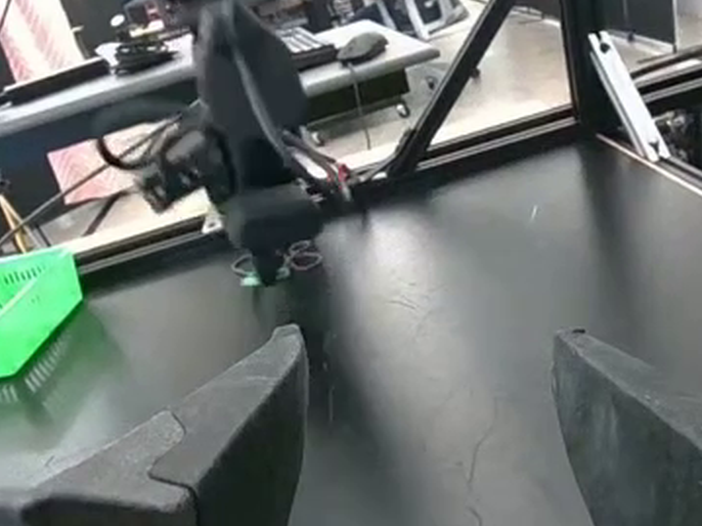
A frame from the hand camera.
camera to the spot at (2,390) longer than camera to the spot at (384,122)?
no

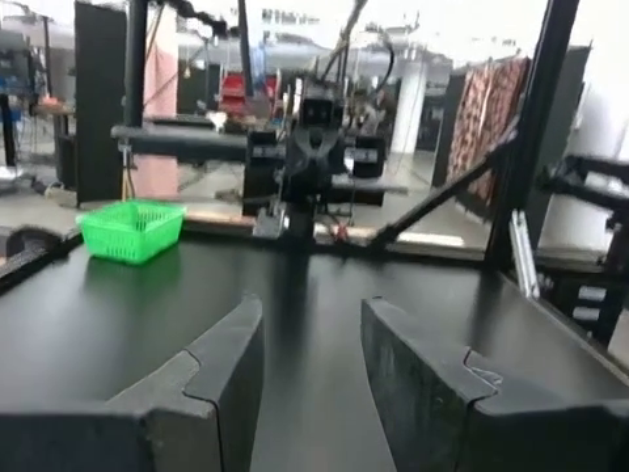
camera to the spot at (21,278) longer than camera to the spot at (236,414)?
yes

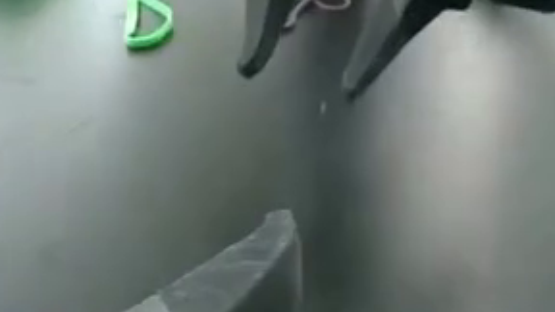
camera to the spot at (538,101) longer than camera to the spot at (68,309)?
yes

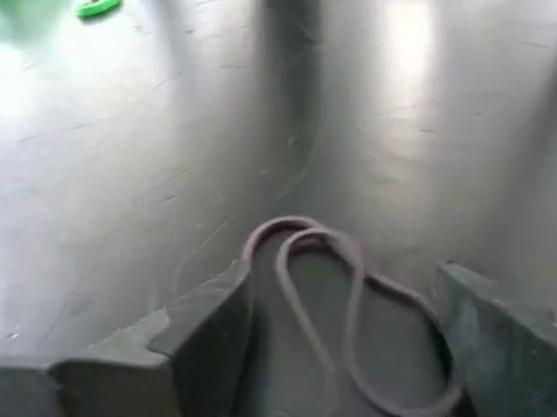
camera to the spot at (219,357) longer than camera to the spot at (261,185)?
no

